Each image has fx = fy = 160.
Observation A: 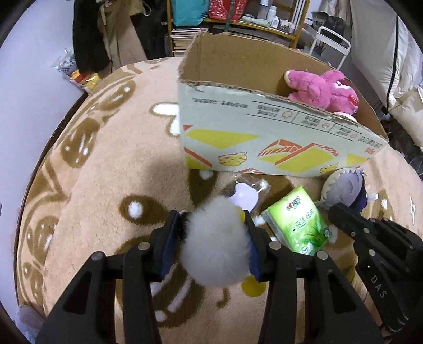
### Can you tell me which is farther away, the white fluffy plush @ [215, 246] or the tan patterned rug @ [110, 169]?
The tan patterned rug.

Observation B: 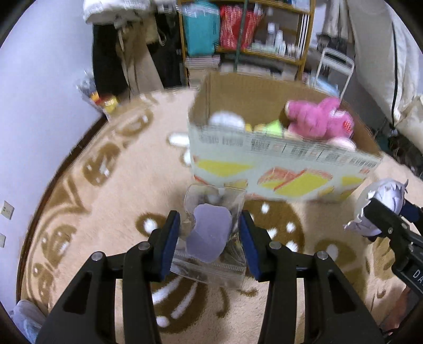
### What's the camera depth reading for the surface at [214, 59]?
29.6 inches.

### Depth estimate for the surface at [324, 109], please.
7.4 inches.

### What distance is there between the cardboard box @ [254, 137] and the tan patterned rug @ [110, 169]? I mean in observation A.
7.0 inches.

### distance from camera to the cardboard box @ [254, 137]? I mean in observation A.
5.0 inches.

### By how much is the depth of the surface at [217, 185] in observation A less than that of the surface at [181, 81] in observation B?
29.5 inches.

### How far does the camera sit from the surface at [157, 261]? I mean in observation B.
2.6 inches.

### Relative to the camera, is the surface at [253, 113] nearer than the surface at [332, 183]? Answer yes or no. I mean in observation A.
Yes.

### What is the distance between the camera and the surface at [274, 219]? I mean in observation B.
7.9 inches.

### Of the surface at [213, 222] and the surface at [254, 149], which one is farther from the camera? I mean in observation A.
The surface at [254, 149].

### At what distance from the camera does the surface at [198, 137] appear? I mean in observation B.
5.2 inches.

